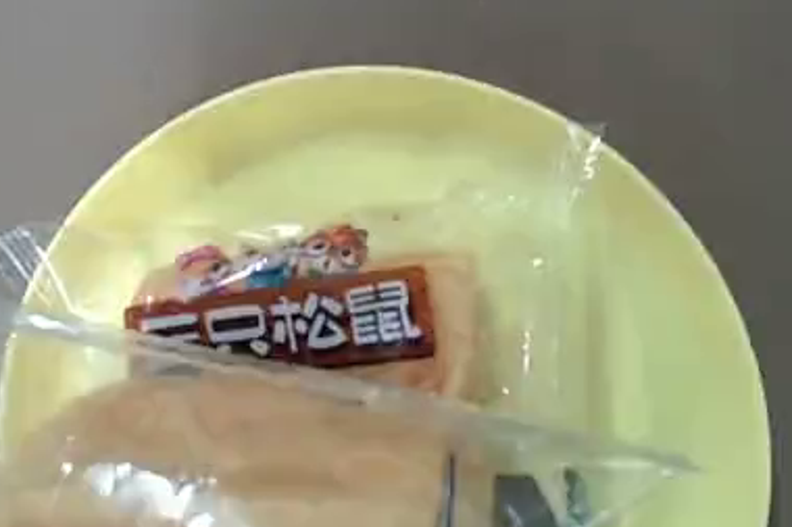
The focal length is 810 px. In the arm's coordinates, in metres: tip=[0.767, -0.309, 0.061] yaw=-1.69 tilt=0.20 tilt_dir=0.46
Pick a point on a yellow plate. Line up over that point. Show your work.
Yellow plate: at (674, 403)
Where the gripper would land: (260, 486)
Offset right in the picture ≈ 0.093 m
Offset up in the picture ≈ 0.009 m
Picture right, in the arm's axes = (cos(yaw), sin(yaw)) = (cos(-1.69), sin(-1.69)) = (-0.119, -0.993)
Picture up, in the arm's axes = (-sin(yaw), cos(yaw)) = (0.993, -0.119)
Move = offset right × picture right + offset up × picture up = 0.093 × (-0.119, -0.993) + 0.009 × (0.993, -0.119) = (-0.002, -0.093) m
Target = tip + move = (0.767, -0.309) + (-0.002, -0.093) = (0.765, -0.402) m
Distance to move = √((-0.002)² + (-0.093)²) = 0.093 m
Already lined up (within 0.02 m)? 0.093 ≥ 0.02, so no
